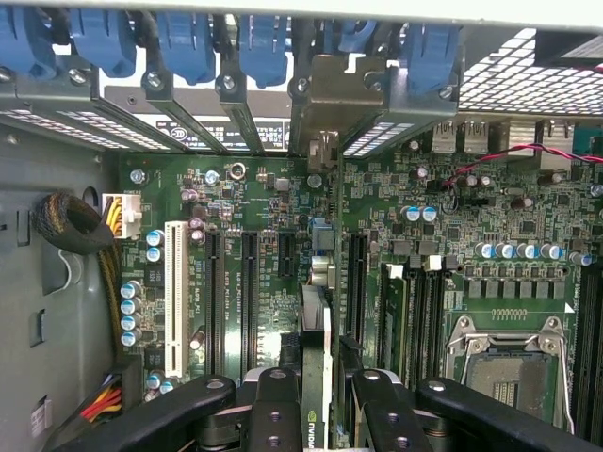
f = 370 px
Depth reading at the gpu at 316,325? Give it in cm. Digits only.
14
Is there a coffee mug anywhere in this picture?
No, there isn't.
does the empty processor socket at 505,362 sit further than 30 centimetres away from the lens
Return a boolean.
False
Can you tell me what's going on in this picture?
A black gripper is holding an nVIDIA-labelled card inside an open computer case, above a green circuit board with slots and connectors.
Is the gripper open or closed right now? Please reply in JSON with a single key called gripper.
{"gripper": "closed"}
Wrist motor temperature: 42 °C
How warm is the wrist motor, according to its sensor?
The wrist motor is at 42 °C.
How long would a straight line from the gpu at 316,325 to the empty processor socket at 505,362 be? Give it in cm. Digits only.
15
